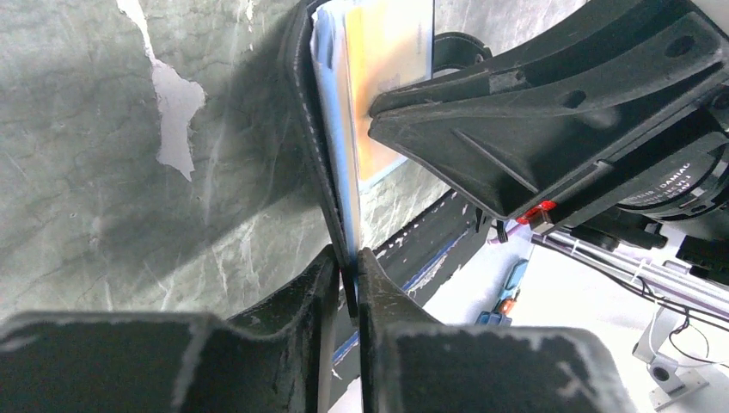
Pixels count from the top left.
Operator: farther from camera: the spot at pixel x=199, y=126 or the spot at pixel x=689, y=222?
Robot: The spot at pixel x=689, y=222.
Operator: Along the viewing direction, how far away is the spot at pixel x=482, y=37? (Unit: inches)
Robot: 10.3 inches.
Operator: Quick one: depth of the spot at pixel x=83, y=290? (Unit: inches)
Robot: 4.6 inches.
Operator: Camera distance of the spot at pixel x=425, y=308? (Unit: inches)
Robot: 14.9 inches.
